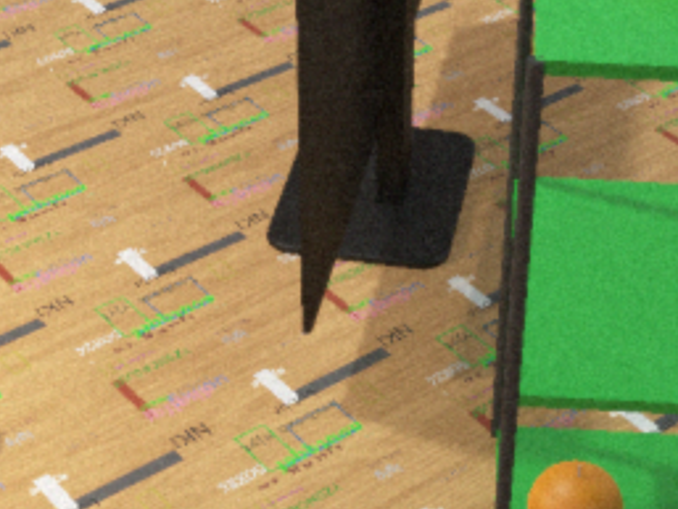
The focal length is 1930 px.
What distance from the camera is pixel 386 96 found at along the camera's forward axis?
5.711ft

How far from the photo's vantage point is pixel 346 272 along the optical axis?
1.744 meters

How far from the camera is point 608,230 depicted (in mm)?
1362

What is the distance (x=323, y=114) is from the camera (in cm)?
149.0

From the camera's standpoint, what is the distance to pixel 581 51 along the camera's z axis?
3.542 feet

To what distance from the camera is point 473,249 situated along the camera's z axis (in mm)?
1773

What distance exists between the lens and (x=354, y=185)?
1.688m
